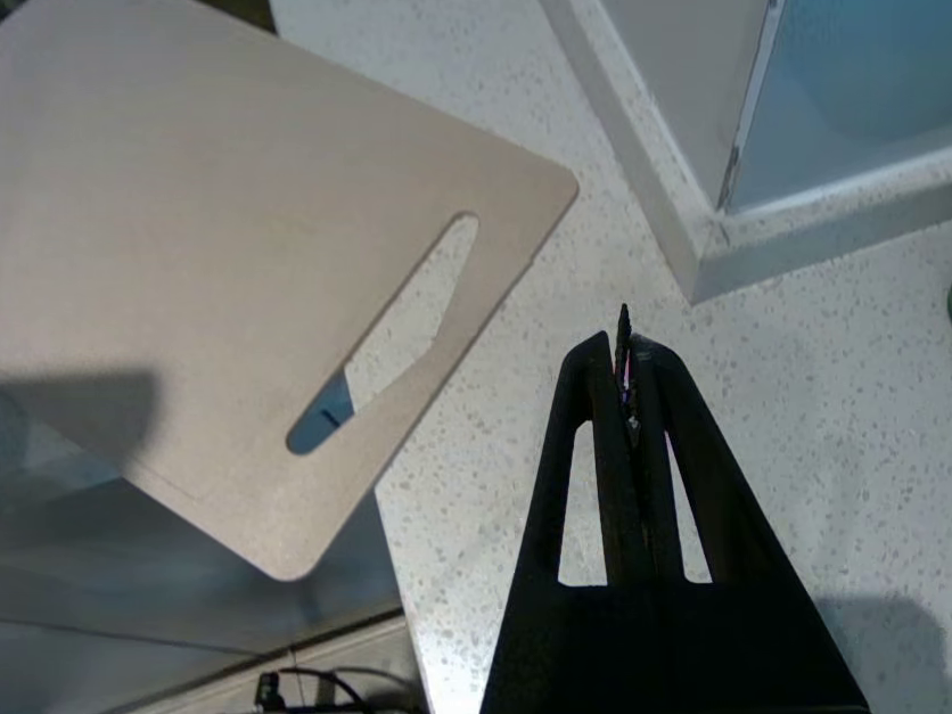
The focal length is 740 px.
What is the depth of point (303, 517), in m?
0.322
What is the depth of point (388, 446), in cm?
33.3
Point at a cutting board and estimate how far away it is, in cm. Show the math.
Pixel: (144, 212)
Edge pixels: (41, 418), (292, 47)
Apparent size = √((292 − 41)² + (418 − 47)²) = 448 px
True size ≈ 24.4 cm
Distance from the camera = focal length × true size ÷ apparent size = 740 × 24.4 ÷ 448 = 40.3 cm
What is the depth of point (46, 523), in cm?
40.3
